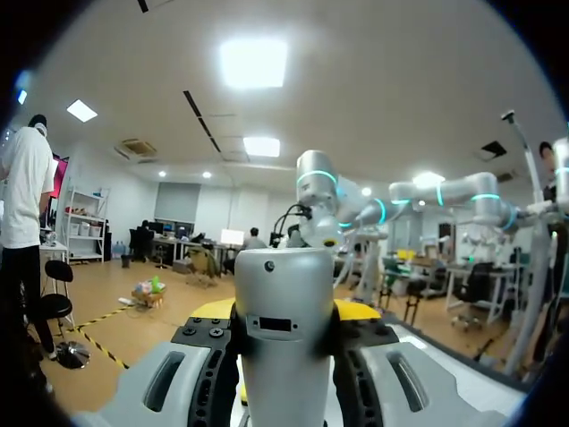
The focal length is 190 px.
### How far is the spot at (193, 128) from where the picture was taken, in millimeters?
around 2559 mm

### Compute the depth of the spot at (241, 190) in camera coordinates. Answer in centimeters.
around 488.7 cm

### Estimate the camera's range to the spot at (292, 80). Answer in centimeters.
around 163.3 cm

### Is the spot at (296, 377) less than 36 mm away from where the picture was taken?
no

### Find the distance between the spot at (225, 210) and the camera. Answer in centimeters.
around 479.0 cm

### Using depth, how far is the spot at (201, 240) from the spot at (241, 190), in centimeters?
around 167.7 cm

